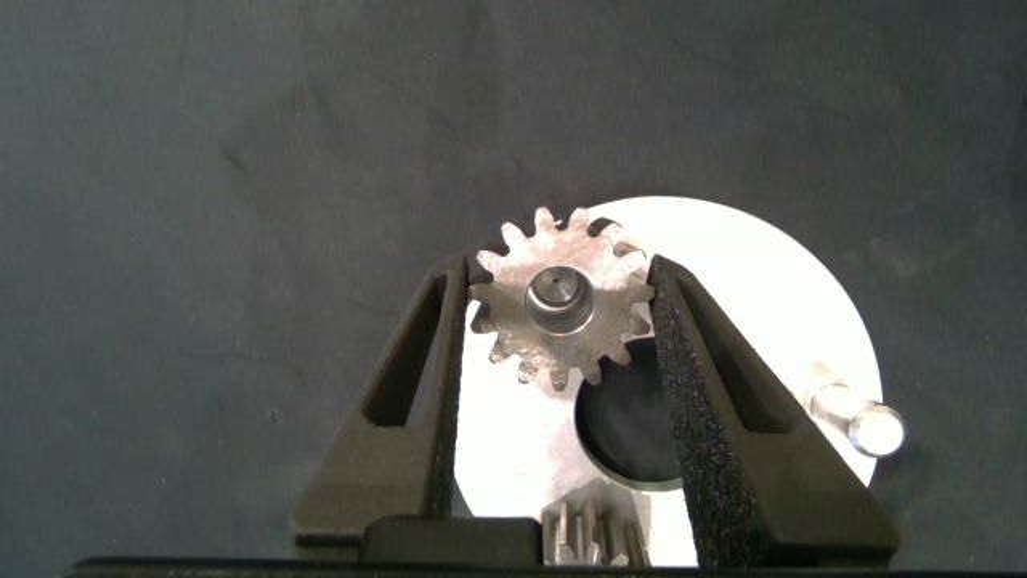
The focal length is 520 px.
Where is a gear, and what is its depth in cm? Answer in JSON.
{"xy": [562, 294], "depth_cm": 12.2}
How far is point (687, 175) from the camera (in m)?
0.166
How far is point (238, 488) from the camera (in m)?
0.189
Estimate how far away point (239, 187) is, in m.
0.180
